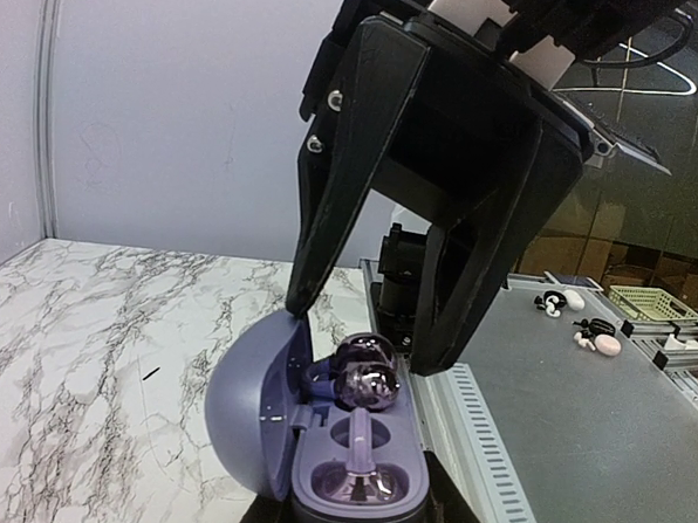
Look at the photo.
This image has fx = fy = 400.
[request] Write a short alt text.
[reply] Black robot gripper fingers reach toward a small open case above a marble-patterned table.
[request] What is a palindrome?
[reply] It is a word or phrase that reads the same forwards and backwards.
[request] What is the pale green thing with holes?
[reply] It is a plastic basket.
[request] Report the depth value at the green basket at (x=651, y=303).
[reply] 0.946 metres
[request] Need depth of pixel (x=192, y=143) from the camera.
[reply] 0.703 metres
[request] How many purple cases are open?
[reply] Just one.
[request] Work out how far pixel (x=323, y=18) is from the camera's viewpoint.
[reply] 0.622 metres
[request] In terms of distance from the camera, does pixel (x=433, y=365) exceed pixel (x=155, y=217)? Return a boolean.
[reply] False
